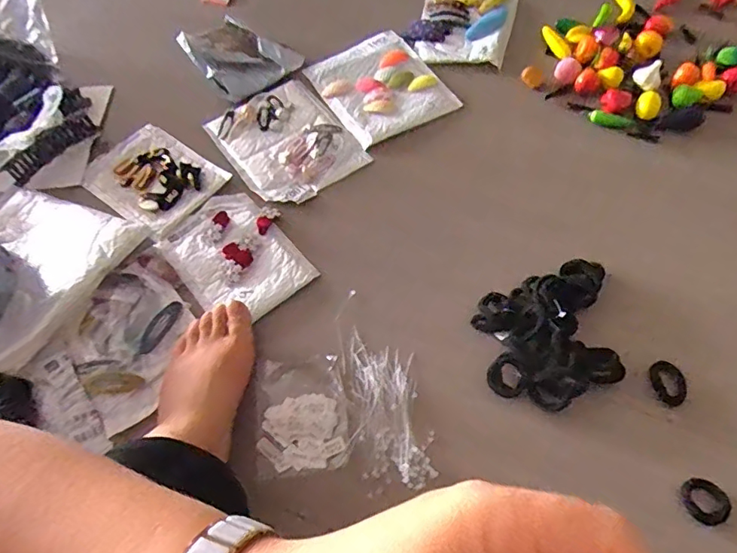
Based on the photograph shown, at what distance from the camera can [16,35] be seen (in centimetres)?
85.7

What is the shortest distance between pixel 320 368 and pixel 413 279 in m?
0.151

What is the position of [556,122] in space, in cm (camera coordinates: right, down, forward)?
(25.5, -20.8, 69.6)

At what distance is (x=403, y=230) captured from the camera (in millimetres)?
630

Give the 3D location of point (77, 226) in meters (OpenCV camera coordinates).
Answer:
(-0.352, -0.060, 0.653)

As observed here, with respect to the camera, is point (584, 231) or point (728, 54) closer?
point (584, 231)

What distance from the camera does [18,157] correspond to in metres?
0.686

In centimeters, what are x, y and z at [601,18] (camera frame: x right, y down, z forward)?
(36.3, -40.0, 80.1)

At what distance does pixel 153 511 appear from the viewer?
0.162 metres

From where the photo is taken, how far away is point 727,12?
80.7cm

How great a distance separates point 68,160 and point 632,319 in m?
0.732

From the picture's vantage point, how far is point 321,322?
0.563 meters

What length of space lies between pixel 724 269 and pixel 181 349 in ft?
1.988

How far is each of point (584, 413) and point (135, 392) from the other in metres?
0.449

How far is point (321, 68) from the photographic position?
78.1 centimetres

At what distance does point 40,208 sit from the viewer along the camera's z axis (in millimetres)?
674

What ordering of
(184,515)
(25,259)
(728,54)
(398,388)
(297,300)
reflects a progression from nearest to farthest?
(184,515), (398,388), (297,300), (25,259), (728,54)

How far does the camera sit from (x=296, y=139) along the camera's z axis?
0.709m

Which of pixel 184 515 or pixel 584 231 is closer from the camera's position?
pixel 184 515

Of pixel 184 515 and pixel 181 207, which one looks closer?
pixel 184 515

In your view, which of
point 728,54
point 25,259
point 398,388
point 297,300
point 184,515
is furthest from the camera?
point 728,54

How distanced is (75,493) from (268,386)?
0.353m

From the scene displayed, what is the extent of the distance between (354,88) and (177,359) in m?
0.454
